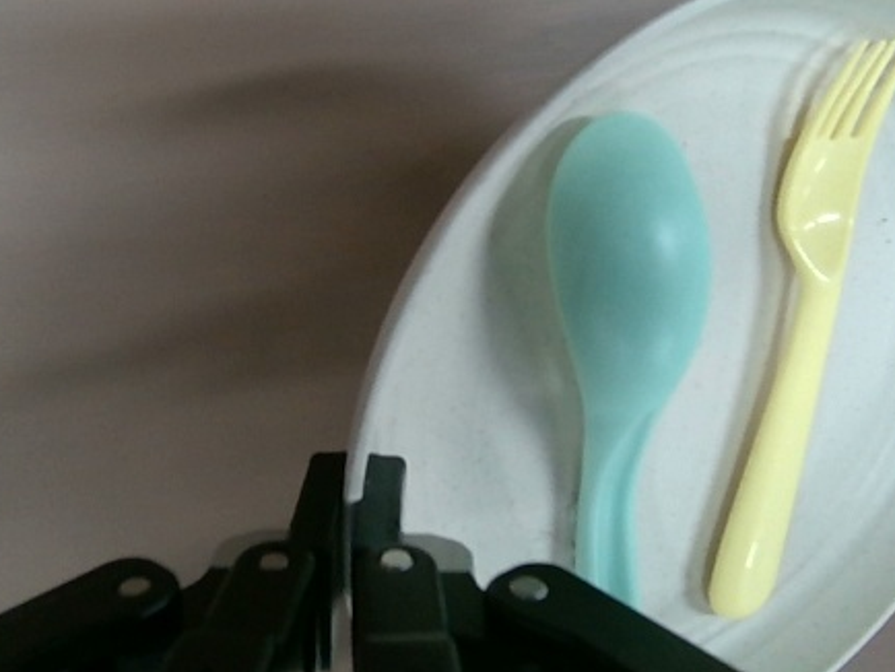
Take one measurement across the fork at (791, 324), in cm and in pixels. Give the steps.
Actual size ≈ 14.8 cm
Edges: (717, 613), (866, 39)
Apparent size = √((866 − 717)² + (613 − 39)²) = 593 px
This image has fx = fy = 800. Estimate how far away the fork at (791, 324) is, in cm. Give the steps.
Distance = focal length × actual size / apparent size = 800 × 14.8 / 593 = 20.0 cm
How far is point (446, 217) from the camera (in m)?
0.15
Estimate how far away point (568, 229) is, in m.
0.16
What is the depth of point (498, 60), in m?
0.25
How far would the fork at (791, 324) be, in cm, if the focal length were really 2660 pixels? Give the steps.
Distance = focal length × actual size / apparent size = 2660 × 14.8 / 593 = 66.4 cm
